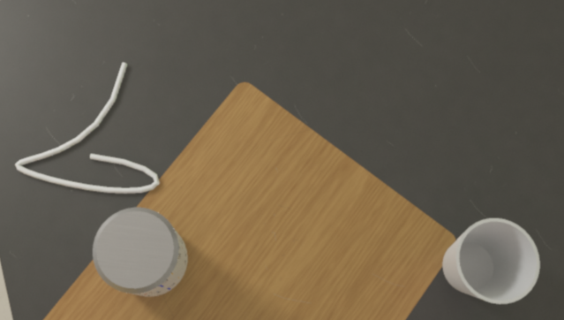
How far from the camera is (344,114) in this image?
72.5 centimetres

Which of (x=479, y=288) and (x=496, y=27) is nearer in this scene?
(x=479, y=288)

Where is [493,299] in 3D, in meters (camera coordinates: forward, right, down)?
(0.616, 0.194, 0.127)

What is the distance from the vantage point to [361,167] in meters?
0.71

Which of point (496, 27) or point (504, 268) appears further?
point (496, 27)

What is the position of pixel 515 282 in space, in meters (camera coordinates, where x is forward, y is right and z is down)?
(0.641, 0.223, 0.117)

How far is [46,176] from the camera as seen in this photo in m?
0.68

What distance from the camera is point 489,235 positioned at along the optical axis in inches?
26.22

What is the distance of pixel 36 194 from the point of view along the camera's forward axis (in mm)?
684

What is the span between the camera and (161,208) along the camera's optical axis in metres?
0.69

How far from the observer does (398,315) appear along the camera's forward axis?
0.68m

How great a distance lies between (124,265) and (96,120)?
198 mm

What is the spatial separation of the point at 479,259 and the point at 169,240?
1.073 feet

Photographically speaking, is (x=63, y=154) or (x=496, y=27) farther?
(x=496, y=27)

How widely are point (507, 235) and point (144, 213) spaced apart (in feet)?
1.13

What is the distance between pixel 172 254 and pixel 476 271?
1.048 feet

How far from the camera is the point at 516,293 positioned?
24.38 inches

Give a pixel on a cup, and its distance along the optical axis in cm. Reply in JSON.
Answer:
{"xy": [492, 262], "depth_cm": 69.4}

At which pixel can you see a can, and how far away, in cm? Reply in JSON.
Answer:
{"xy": [139, 253], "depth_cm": 56.9}
